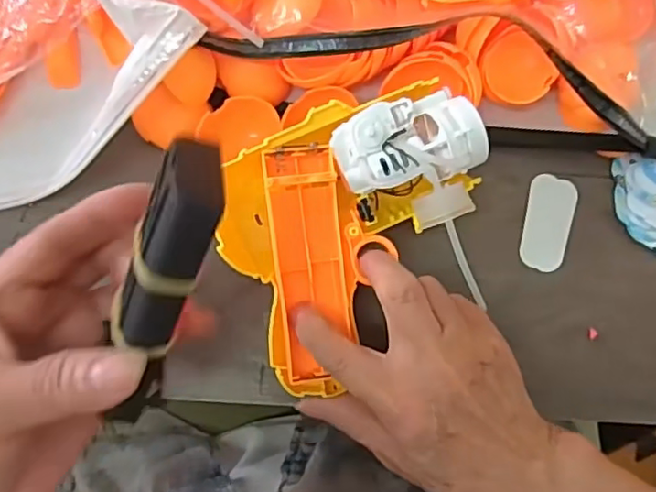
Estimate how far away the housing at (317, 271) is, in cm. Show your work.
Opposite edges: (313, 144), (323, 397)
Physical size ~ 12.2 cm
Size in pixels = sqrt((323 - 313)**2 + (397 - 144)**2) = 253 px
Focal length ~ 610 px
Distance from the camera = focal length * physical size / size in pixels = 610 * 12.2 / 253 = 29.4 cm
